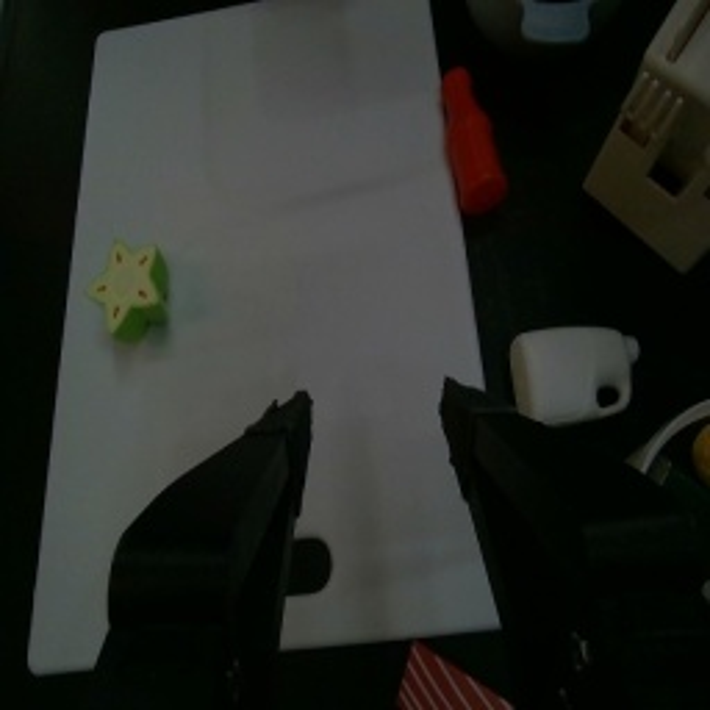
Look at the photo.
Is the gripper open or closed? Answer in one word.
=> Open
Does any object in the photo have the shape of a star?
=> Yes, one does.
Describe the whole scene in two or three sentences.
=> A dimly lit dark surface holds a white rectangular board with a green star-shaped toy fruit on its left side. Along the right are a red bottle-shaped object, a white jug-like container with a handle, and part of a beige boxy object with openings. Two dark gripper fingers reach in from the bottom, with a red striped item partly visible at the lower edge.
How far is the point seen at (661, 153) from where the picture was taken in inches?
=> 9.7 inches
